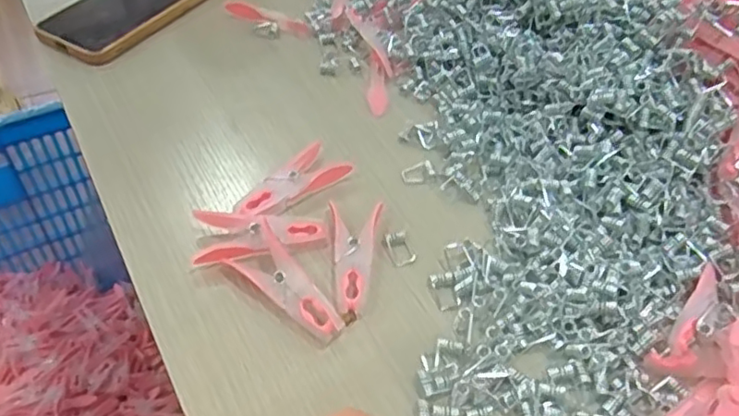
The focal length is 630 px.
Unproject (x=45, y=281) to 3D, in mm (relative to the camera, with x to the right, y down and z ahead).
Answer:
(-564, 128, 1092)

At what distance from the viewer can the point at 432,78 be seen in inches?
19.06

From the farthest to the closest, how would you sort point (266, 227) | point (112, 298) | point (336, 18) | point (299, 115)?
point (112, 298)
point (336, 18)
point (299, 115)
point (266, 227)

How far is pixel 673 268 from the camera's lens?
36.7 centimetres

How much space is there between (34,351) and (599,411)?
0.834 metres

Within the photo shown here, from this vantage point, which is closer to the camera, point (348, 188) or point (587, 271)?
point (587, 271)

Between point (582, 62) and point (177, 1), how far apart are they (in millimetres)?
336

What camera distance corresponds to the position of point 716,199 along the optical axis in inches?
15.16

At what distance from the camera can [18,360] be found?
88.5cm

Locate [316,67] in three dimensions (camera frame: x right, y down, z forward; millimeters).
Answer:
(-42, -113, 501)

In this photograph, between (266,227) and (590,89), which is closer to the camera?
(266,227)

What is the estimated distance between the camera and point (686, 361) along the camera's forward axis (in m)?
0.324

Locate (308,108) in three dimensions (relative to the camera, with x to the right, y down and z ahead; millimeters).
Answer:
(-46, -76, 477)

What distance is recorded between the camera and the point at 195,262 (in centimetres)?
35.7

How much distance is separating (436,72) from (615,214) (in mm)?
178

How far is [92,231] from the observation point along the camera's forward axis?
1.135 m

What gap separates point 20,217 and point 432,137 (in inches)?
34.41

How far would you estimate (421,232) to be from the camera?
394 mm

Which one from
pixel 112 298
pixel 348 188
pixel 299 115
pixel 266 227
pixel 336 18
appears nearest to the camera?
pixel 266 227

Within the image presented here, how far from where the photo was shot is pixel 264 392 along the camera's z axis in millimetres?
316

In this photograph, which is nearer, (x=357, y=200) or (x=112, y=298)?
(x=357, y=200)

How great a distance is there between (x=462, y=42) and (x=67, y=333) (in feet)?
2.503

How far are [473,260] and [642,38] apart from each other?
8.20 inches
